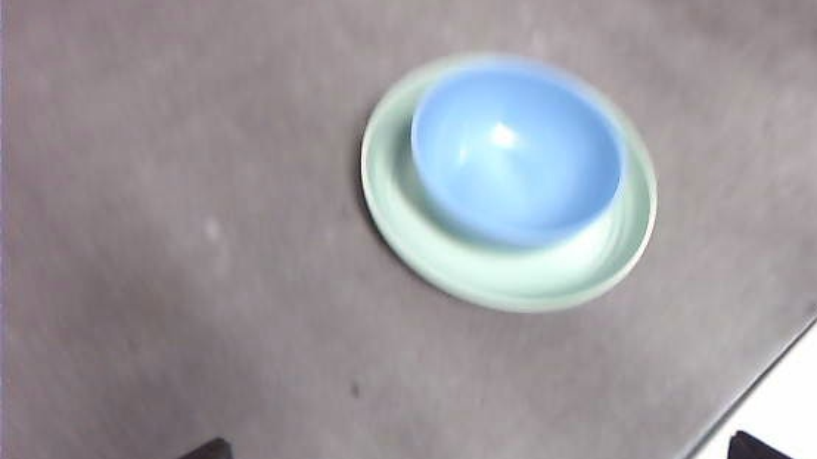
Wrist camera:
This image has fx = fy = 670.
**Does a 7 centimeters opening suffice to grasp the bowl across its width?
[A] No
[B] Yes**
A

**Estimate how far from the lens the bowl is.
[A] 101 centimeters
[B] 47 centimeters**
B

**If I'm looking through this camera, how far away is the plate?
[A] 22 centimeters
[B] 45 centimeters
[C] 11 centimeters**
B

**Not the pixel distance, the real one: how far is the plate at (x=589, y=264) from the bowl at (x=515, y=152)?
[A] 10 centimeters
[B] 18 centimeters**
A

